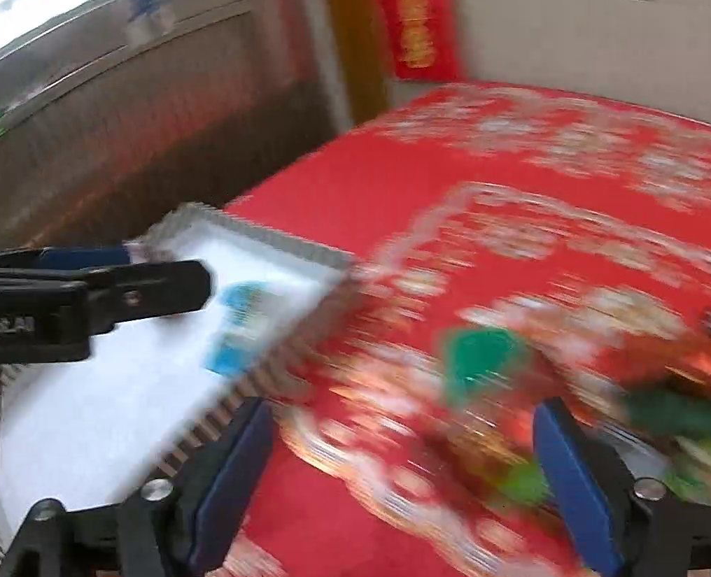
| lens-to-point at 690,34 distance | 34.5cm |
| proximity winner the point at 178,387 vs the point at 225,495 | the point at 225,495 |
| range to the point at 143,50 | 48.4cm |
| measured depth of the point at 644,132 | 39.8cm |
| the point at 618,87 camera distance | 46.8cm |
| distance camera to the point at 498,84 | 58.4cm |
